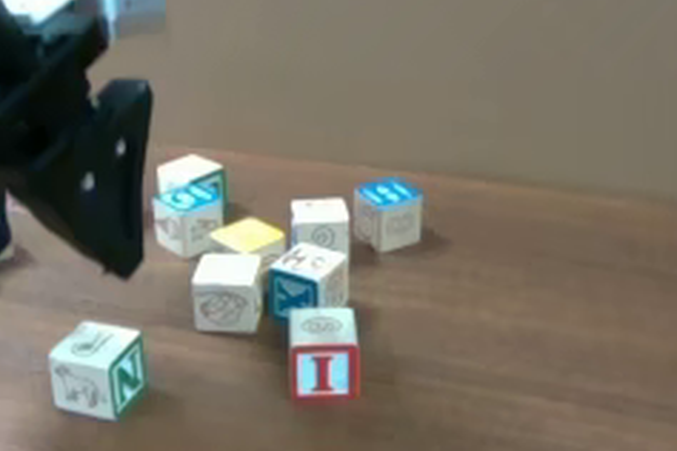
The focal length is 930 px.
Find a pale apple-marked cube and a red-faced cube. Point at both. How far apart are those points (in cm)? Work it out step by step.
Pale apple-marked cube: pixel (229, 272), depth: about 45.8 cm
Red-faced cube: pixel (327, 343), depth: about 40.2 cm
Gap across the image: about 5.6 cm
Depth gap = 45.8 - 40.2 = 5.6 cm
Straight-line distance = sqrt(gap across the image^2 + depth gap^2) = sqrt(5.6^2 + 5.6^2) = 7.9 cm
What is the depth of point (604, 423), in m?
0.396
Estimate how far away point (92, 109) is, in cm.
32.6
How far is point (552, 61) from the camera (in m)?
0.588
